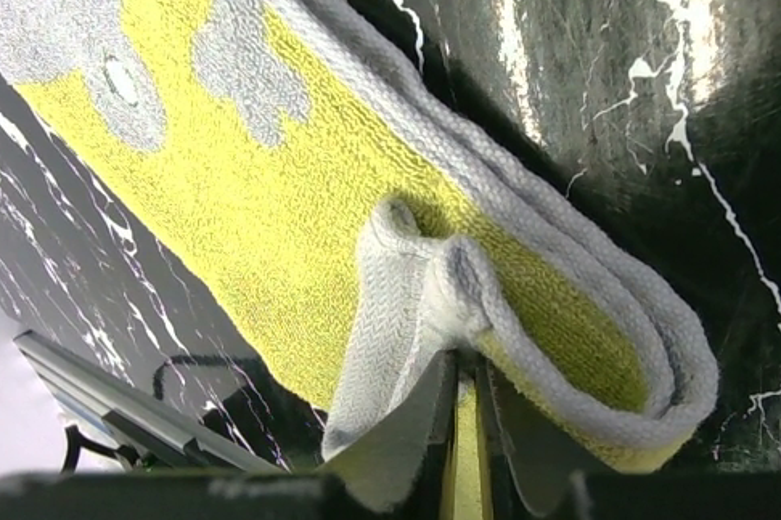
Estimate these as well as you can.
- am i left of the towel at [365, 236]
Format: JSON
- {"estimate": false}
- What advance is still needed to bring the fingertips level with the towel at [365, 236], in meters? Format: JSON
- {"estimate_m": 0.017}
